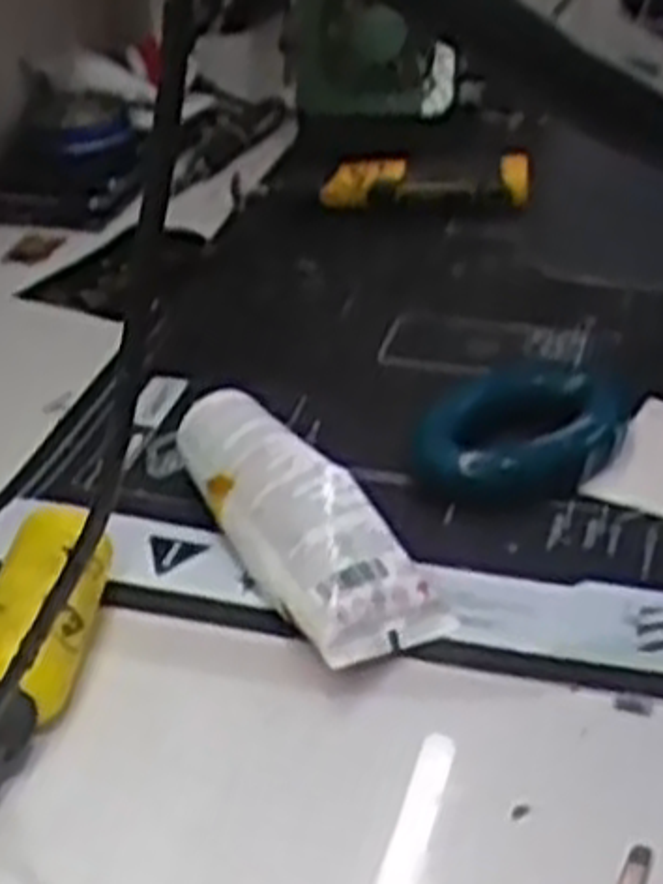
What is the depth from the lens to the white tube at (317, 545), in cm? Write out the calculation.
Edge pixels: (206, 394), (396, 653)
Actual size across the line of sight ≈ 11.9 cm
Size in the image = sqrt((396 - 206)^2 + (653 - 394)^2) = 321 px
Focal length ≈ 1430 px
Depth = focal length * actual size / size in the image = 1430 * 11.9 / 321 = 53.0 cm
